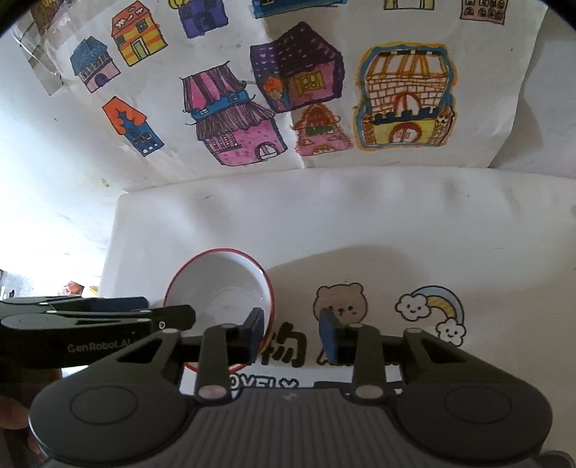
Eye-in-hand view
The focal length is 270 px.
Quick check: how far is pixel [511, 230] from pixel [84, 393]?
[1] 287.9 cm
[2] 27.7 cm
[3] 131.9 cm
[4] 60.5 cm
2
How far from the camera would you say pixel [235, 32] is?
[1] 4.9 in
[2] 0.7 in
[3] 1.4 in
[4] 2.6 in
1
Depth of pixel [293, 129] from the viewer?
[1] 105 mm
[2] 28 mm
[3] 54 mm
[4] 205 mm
4
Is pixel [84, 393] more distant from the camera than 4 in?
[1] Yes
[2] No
2
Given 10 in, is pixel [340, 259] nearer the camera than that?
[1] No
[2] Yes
2
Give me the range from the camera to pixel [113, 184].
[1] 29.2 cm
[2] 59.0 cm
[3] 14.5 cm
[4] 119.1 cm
1
